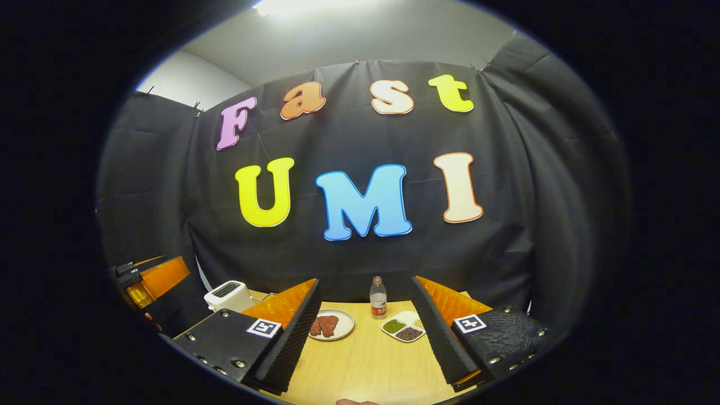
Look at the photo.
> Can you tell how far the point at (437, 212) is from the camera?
647 millimetres
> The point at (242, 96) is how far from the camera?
703 millimetres
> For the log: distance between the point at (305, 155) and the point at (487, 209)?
794 millimetres
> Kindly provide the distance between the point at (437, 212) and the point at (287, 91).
955 millimetres
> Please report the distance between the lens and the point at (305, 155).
687 millimetres
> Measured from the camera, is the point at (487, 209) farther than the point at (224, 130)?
no
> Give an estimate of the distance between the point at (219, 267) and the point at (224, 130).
853 millimetres
